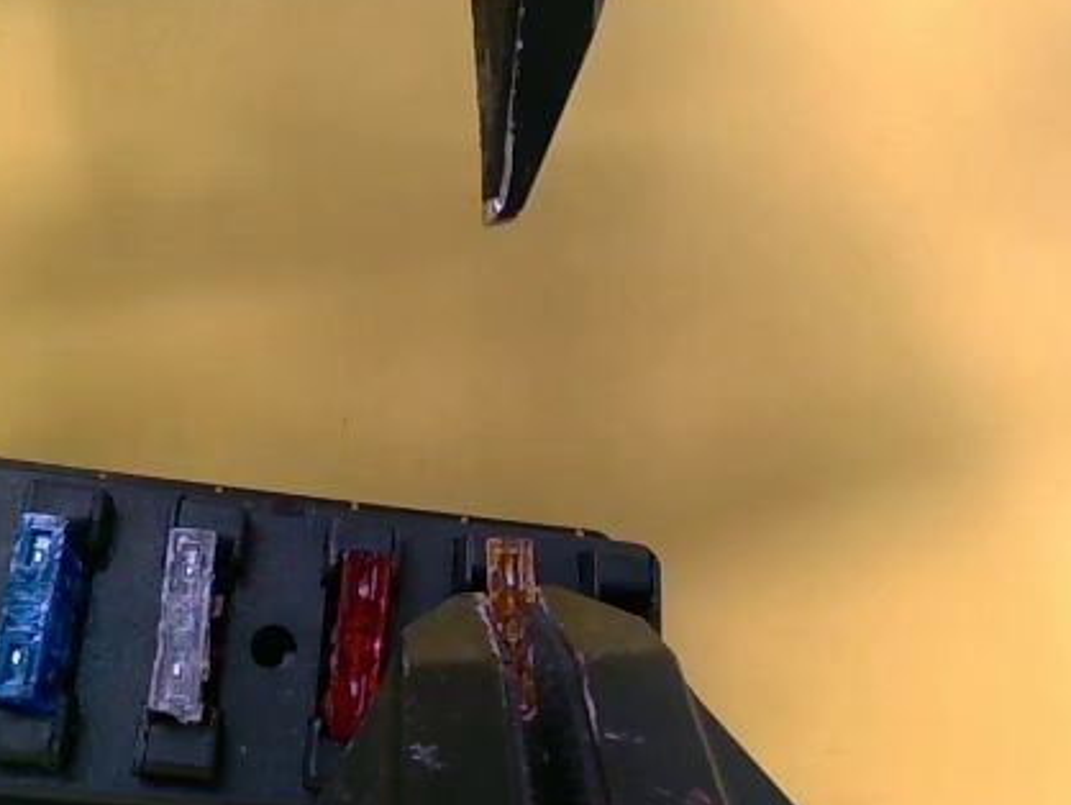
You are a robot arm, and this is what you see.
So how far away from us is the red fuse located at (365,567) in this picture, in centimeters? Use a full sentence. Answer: Along the camera's viewing axis, the red fuse located at (365,567) is 11.9 cm out.
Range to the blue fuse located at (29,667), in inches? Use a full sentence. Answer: The distance from the camera to the blue fuse located at (29,667) is 4.2 in.
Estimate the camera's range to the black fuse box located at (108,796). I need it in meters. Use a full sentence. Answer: From the viewpoint of this photo, the black fuse box located at (108,796) is 0.109 m away.
